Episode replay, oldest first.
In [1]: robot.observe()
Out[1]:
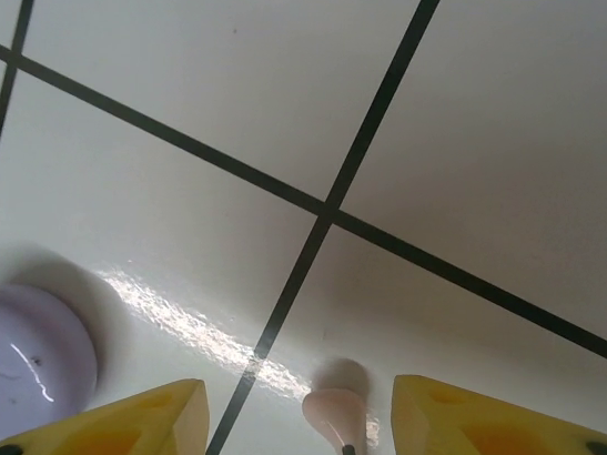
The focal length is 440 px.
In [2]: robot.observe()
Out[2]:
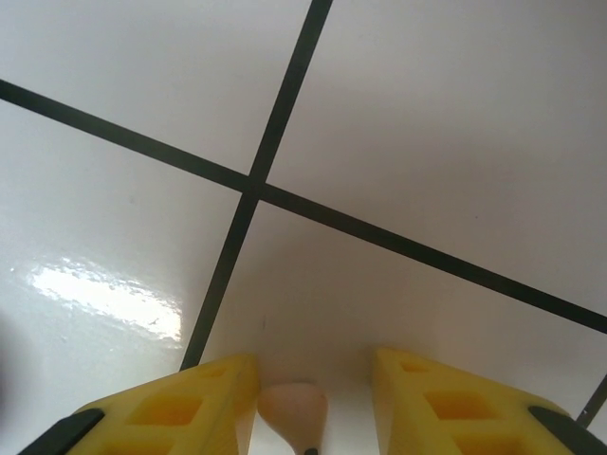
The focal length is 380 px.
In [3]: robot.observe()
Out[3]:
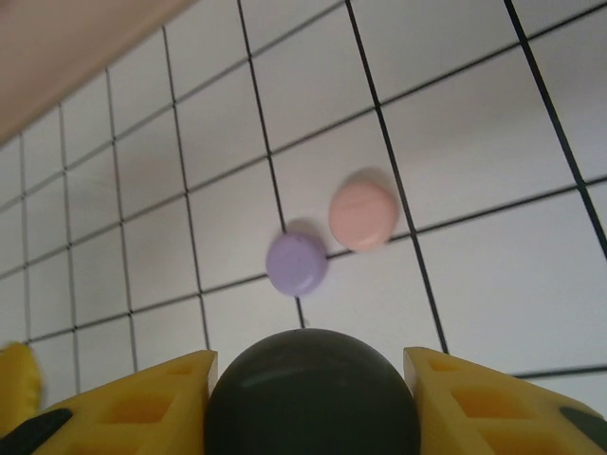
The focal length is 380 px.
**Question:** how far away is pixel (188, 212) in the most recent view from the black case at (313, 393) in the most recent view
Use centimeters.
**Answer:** 31.6 cm

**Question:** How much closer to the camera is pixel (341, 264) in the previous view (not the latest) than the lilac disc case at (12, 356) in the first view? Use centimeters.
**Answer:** 2.9 cm

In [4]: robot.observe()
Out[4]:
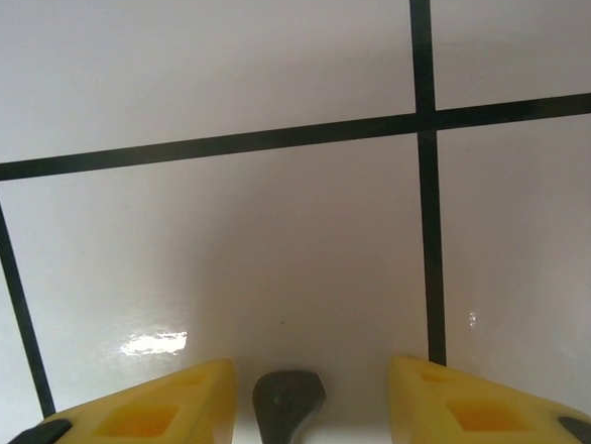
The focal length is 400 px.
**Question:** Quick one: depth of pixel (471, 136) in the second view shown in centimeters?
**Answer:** 8.0 cm

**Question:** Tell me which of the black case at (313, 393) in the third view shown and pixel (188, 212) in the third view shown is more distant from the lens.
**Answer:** pixel (188, 212) in the third view shown

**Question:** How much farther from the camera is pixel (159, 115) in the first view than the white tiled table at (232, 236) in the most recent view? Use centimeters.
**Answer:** 2.7 cm

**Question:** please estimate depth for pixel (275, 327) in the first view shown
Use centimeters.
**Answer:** 12.0 cm

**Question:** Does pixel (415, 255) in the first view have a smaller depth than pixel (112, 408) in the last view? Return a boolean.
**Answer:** false

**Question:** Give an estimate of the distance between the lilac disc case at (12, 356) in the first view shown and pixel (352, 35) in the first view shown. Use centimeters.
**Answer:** 12.2 cm

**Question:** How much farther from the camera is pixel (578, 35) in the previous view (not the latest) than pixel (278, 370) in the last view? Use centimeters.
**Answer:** 12.9 cm

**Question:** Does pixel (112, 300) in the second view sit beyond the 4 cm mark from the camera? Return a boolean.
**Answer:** true

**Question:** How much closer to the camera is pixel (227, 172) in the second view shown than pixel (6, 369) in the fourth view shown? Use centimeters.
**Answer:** 2.0 cm

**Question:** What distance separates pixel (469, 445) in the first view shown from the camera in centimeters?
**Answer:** 6.3 cm

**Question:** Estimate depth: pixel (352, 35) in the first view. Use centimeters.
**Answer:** 10.4 cm

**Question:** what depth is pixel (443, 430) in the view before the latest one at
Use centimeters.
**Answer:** 6.5 cm

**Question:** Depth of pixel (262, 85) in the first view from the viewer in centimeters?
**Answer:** 11.0 cm

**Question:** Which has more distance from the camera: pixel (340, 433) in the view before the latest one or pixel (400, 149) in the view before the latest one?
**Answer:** pixel (400, 149) in the view before the latest one

